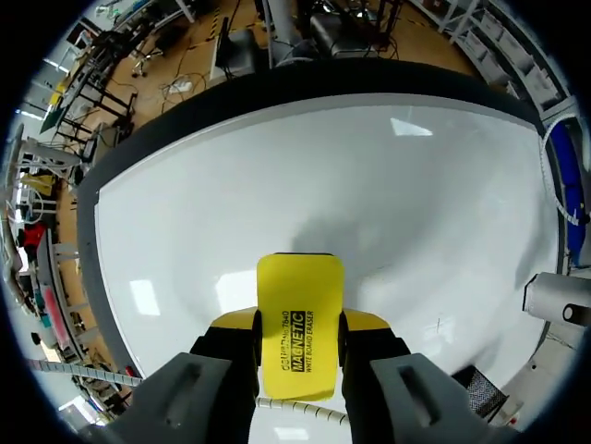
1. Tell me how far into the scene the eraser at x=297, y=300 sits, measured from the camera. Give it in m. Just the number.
0.094
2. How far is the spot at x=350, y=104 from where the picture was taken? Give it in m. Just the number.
0.154
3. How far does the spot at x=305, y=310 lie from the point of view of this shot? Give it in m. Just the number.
0.093
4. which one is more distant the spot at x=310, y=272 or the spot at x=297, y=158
spot at x=297, y=158
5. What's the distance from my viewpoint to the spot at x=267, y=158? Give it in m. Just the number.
0.160
